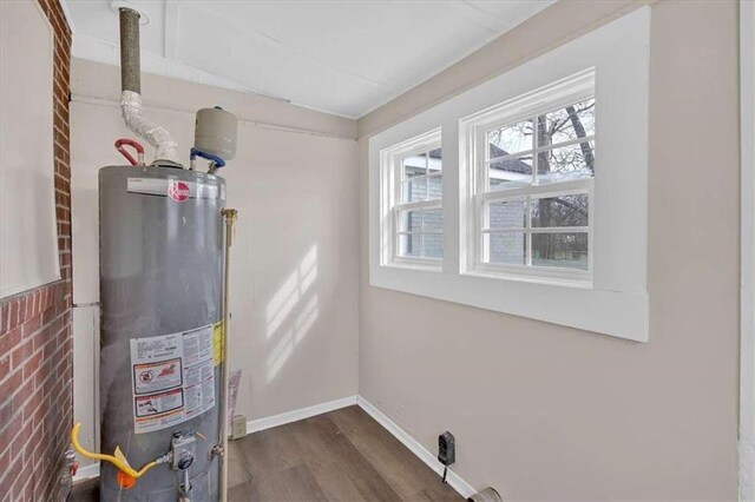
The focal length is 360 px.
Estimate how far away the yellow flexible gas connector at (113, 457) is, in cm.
119.7
